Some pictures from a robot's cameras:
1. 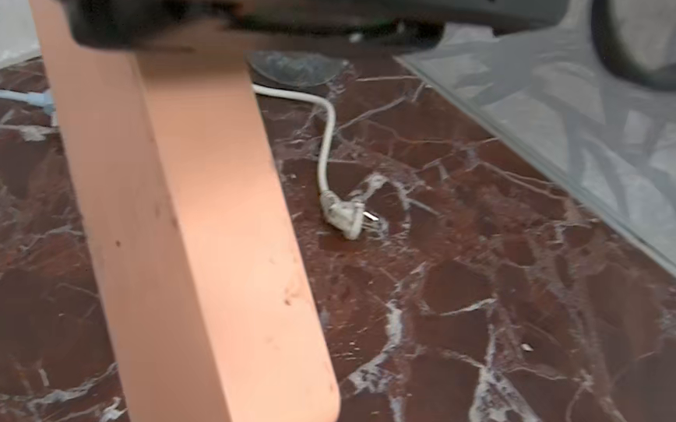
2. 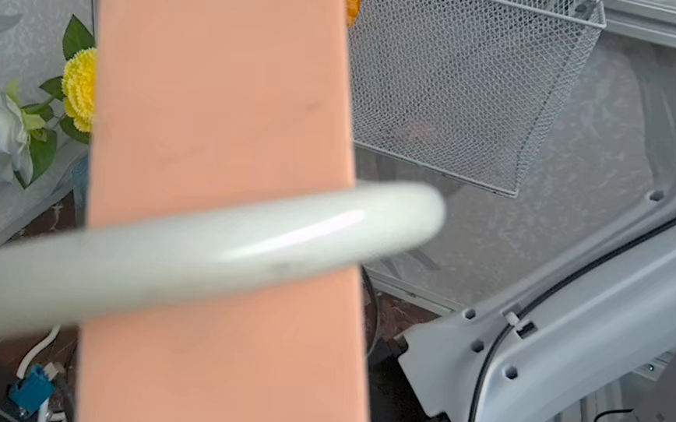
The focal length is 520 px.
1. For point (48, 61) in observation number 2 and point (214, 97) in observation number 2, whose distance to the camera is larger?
point (48, 61) in observation number 2
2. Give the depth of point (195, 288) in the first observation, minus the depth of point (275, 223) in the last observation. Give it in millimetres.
49
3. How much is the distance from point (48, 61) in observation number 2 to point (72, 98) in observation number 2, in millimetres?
338
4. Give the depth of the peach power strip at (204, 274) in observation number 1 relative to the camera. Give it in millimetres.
106
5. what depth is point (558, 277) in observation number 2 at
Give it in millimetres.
281
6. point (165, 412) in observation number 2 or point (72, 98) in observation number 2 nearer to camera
point (165, 412) in observation number 2
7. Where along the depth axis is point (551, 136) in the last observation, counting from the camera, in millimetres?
714
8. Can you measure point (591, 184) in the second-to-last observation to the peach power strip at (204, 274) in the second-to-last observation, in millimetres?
696
